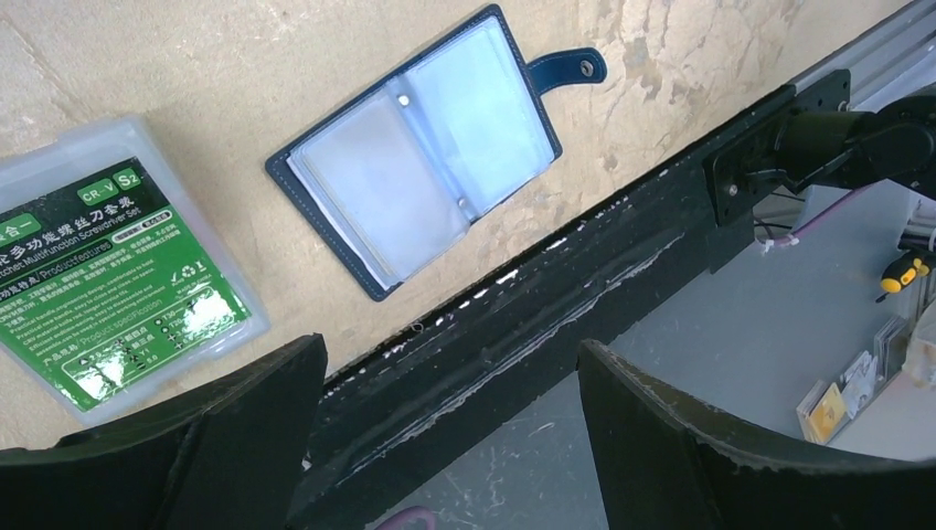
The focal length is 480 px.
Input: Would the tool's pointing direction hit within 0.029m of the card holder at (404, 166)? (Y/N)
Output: N
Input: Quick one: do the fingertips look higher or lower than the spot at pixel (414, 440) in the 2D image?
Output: higher
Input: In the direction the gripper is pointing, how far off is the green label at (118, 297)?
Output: 0.037m
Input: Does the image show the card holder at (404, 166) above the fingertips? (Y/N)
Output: Y
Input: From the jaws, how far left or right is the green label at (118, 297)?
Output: left 0.135m
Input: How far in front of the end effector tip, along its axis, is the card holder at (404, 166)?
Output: 0.135m
